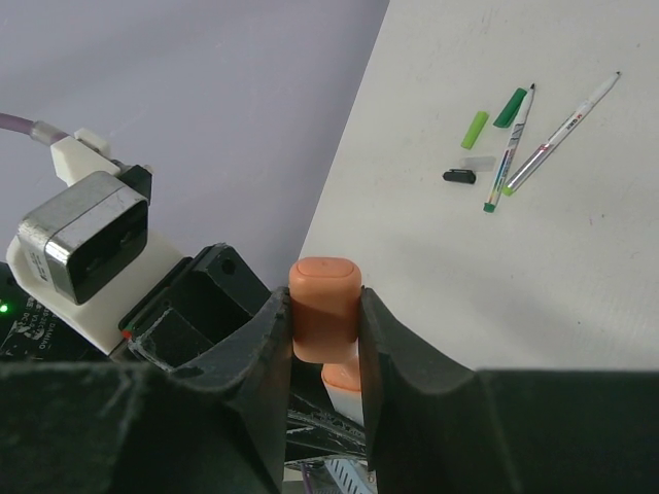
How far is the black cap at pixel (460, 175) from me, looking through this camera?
About 43.9 cm from the camera.
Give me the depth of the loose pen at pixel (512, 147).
That's 39.5 cm.
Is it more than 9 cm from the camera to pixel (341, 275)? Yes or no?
yes
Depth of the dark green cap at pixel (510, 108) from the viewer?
About 40.6 cm from the camera.
